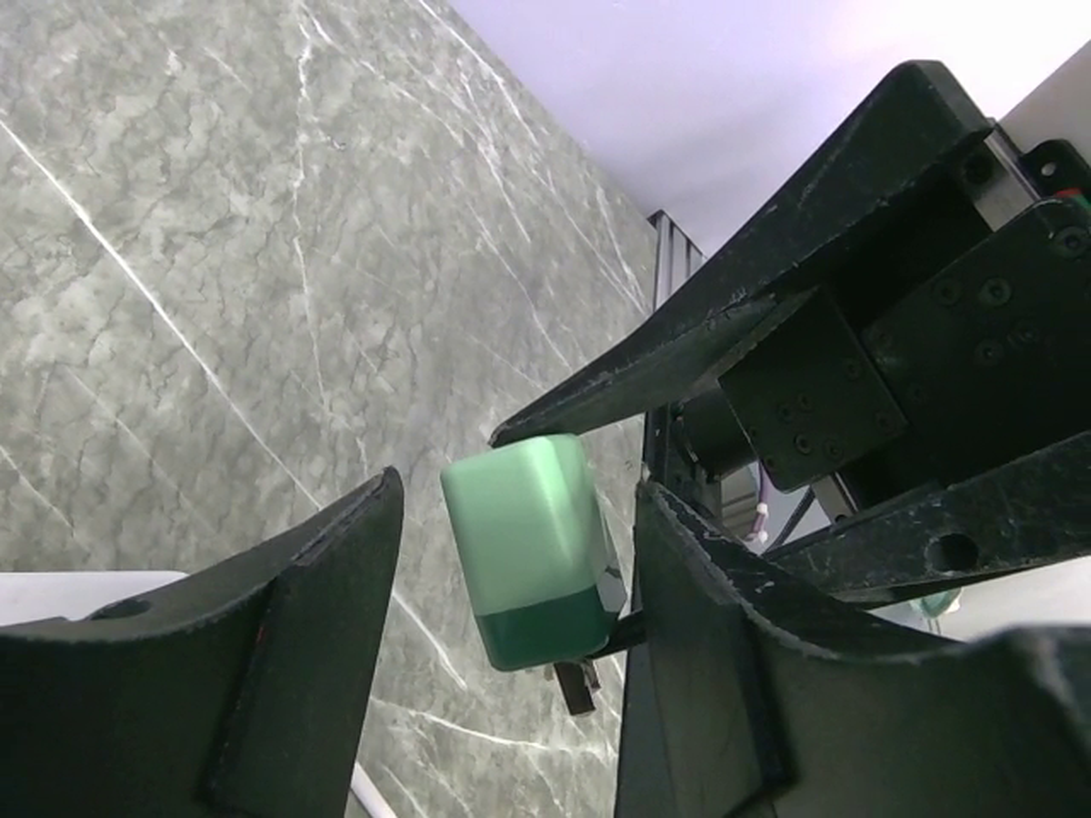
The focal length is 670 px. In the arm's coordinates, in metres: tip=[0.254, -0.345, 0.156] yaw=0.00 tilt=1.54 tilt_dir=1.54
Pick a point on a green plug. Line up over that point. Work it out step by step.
Green plug: at (531, 546)
Going straight down, the gripper lands at: (516, 492)
Gap right in the picture ≈ -0.002 m
Gap up in the picture ≈ -0.017 m
Picture right, in the arm's axes = (cos(yaw), sin(yaw)) = (cos(0.00), sin(0.00)) = (1.000, 0.000)
Picture up, in the arm's axes = (-sin(yaw), cos(yaw)) = (0.000, 1.000)
Move = gap right × picture right + gap up × picture up = -0.002 × (1.000, 0.000) + (-0.017) × (0.000, 1.000) = (-0.002, -0.017) m
Target = tip + move = (0.254, -0.345) + (-0.002, -0.017) = (0.252, -0.362) m
Length of the move = √((-0.002)² + (-0.017)²) = 0.017 m
Lined up before the move (within 0.02 m)? 0.017 < 0.02, so yes
